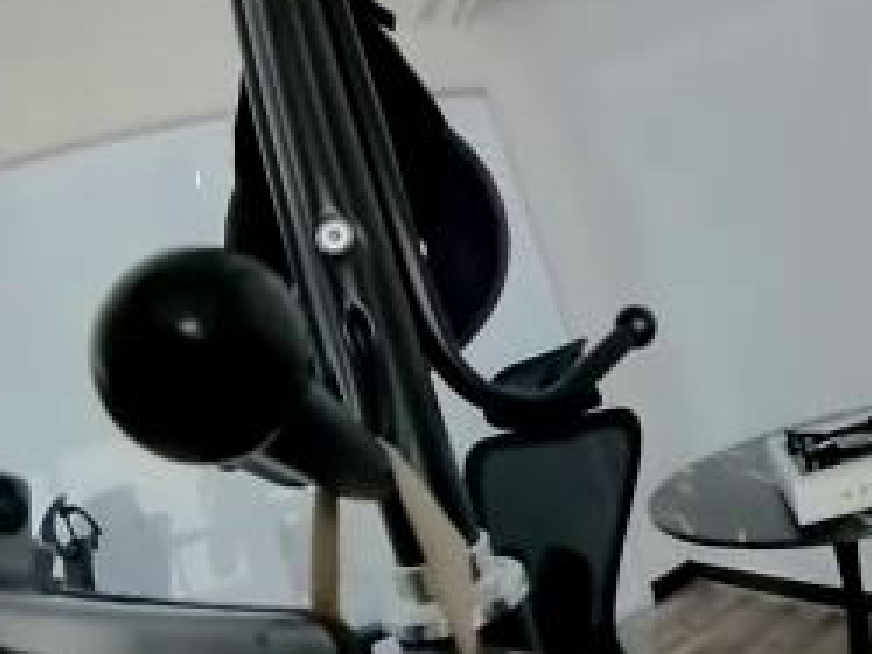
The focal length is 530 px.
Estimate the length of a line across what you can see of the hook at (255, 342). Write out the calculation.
True size ~ 2.2 cm
Opposite edges: (231, 466), (269, 271)
Apparent size = sqrt((269 - 231)**2 + (466 - 271)**2) = 199 px
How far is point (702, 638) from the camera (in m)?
1.696
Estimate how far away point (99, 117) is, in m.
1.640
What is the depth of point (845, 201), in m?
1.198
